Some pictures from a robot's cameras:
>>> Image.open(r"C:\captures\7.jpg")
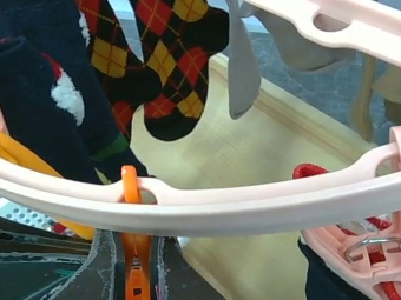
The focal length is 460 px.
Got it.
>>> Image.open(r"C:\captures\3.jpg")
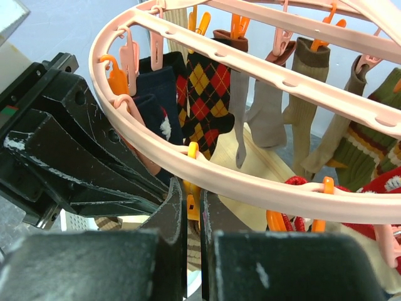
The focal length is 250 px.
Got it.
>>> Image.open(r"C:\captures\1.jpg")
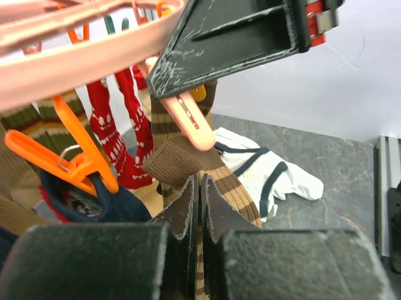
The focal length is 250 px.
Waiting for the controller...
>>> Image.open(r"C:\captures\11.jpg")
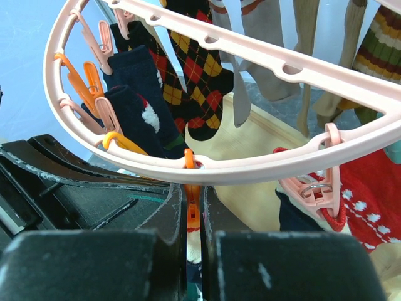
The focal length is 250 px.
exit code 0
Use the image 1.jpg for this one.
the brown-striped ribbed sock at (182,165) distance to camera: 16 cm
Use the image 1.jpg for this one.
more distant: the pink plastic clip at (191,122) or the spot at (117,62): the pink plastic clip at (191,122)
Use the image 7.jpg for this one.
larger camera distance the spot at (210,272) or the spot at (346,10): the spot at (210,272)
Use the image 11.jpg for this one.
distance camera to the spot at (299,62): 13 cm
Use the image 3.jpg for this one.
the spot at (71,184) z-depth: 16 cm
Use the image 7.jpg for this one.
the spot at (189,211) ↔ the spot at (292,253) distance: 42 cm
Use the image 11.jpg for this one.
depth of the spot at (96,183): 15 cm
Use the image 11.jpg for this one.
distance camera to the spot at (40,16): 61 cm
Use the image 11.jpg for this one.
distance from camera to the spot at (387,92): 10 cm
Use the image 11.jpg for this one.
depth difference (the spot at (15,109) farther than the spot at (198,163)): 49 cm
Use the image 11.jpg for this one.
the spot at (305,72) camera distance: 13 cm
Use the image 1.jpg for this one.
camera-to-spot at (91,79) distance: 11 cm
